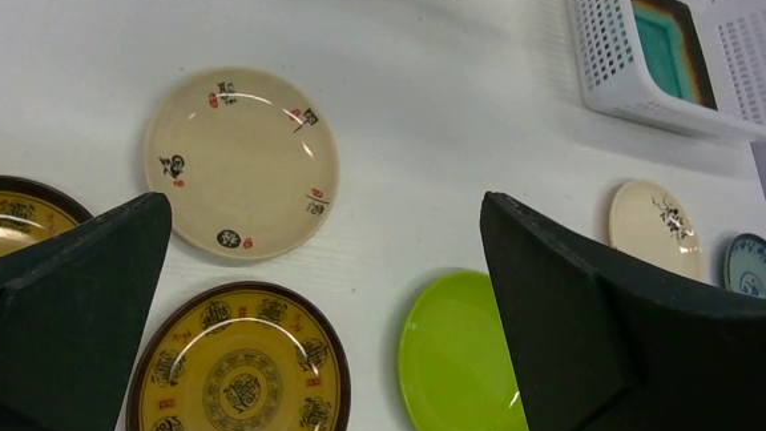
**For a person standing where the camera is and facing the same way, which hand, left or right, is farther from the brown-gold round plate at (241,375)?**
Right.

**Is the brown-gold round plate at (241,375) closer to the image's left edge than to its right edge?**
Yes.

